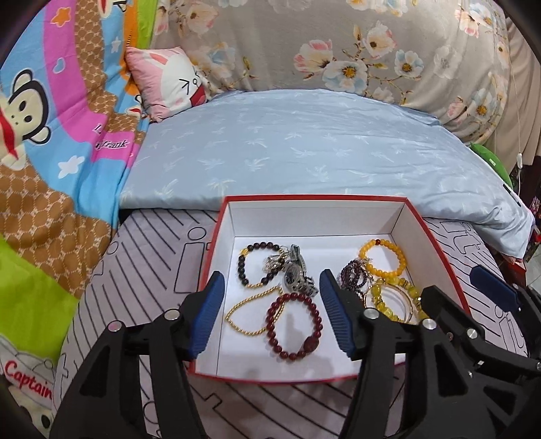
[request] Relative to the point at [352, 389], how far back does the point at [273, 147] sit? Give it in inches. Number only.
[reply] 10.5
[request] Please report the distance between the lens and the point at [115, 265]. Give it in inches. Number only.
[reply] 8.8
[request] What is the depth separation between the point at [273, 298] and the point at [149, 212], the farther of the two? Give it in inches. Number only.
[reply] 4.1
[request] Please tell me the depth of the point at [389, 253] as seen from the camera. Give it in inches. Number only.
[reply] 9.5
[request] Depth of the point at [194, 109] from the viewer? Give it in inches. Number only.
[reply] 27.3
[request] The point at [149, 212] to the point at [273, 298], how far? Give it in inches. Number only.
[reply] 9.8
